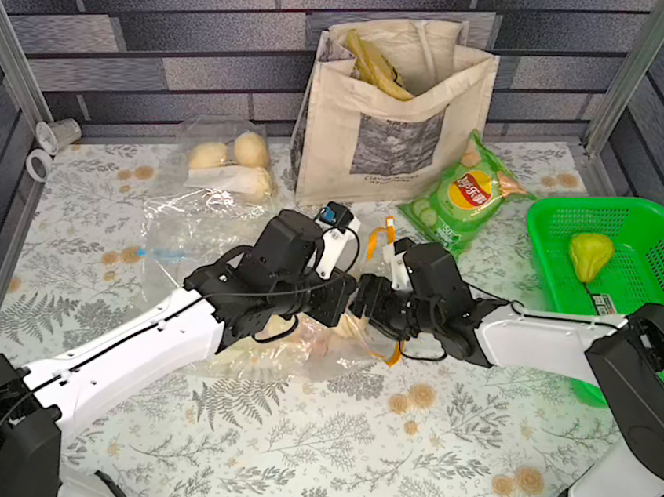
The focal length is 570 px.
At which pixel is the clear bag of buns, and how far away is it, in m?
(230, 158), 1.139 m
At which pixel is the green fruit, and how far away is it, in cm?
(589, 252), 98.8 cm
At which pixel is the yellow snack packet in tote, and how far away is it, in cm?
(371, 66), 97.4 cm
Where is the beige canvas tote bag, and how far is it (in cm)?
(386, 108), 90.2 cm
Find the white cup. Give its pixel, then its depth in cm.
(52, 135), 116.9 cm
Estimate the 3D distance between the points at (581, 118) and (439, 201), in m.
0.459
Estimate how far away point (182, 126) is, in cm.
123.4
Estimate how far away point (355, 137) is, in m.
0.996
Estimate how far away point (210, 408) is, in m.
0.874
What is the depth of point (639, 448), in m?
0.496
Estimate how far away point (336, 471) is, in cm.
82.0
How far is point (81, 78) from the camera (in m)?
1.156
